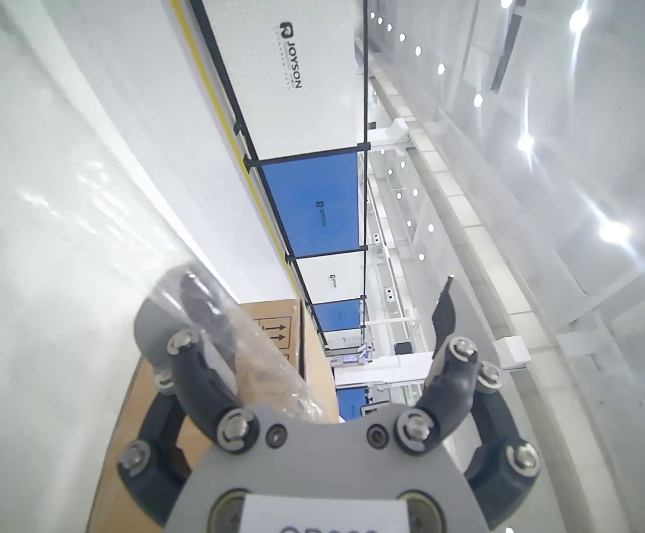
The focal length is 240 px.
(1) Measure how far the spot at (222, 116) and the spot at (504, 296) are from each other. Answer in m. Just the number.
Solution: 8.66
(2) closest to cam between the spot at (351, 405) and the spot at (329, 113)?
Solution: spot at (329, 113)
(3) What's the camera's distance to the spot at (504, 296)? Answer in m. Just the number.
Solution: 7.38
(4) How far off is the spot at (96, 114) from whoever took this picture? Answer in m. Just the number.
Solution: 0.20
